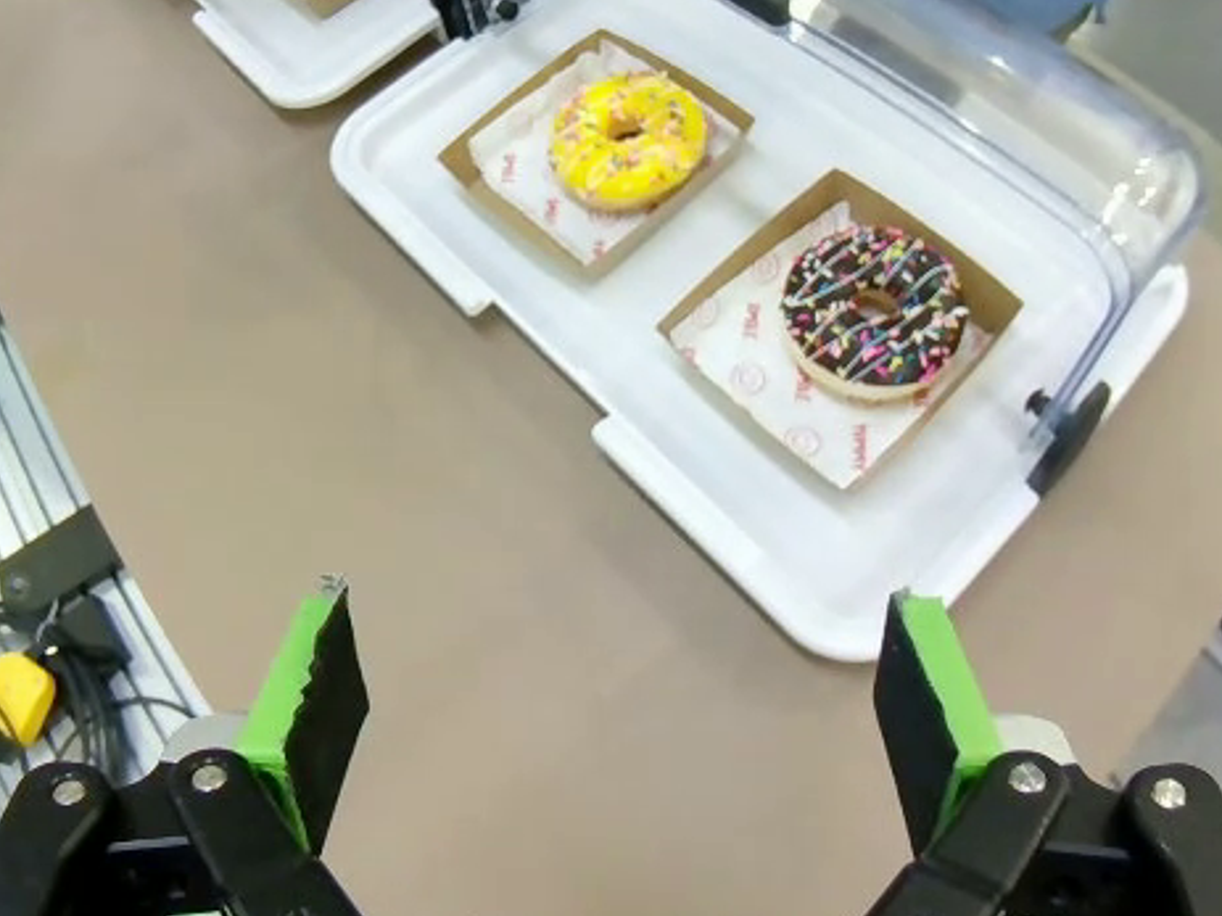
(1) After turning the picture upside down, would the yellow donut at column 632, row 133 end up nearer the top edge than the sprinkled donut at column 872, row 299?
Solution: No
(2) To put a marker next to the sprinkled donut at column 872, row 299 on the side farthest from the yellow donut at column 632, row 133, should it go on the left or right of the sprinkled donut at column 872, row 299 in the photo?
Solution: Right
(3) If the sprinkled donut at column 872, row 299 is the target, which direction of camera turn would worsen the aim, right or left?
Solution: Left
